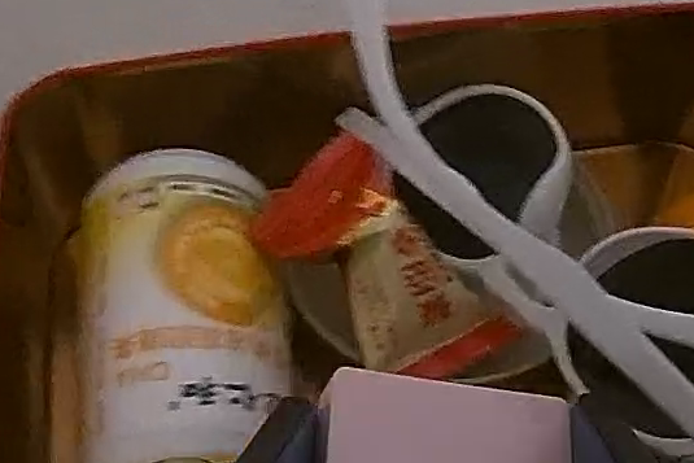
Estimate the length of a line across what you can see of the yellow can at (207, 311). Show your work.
Real size ≈ 4.1 cm
Edges: (85, 316), (287, 309)
Size in the image = √((287 - 85)² + (316 - 309)²) = 202 px
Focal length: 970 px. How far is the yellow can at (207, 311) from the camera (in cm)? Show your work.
Distance from the camera = focal length · real size / size in the image = 970 · 4.1 / 202 = 19.7 cm
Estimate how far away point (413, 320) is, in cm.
19.6
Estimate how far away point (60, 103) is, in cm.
20.5
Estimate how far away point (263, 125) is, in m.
0.228
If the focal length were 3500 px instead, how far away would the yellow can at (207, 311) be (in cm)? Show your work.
Distance from the camera = focal length · real size / size in the image = 3500 · 4.1 / 202 = 71.0 cm
